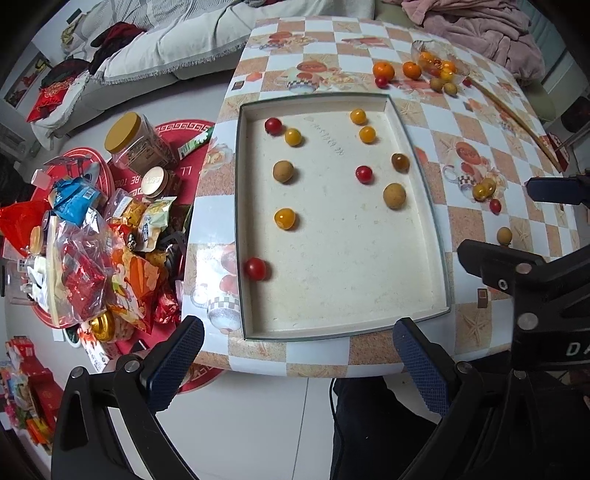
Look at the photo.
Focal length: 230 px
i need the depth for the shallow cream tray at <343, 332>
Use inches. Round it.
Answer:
8
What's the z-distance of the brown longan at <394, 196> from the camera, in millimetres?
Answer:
225
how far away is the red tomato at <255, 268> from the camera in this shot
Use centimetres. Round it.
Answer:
23
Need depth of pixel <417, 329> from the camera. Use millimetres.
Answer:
90
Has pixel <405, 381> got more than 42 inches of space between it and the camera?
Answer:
No
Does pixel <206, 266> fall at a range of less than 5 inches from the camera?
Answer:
No
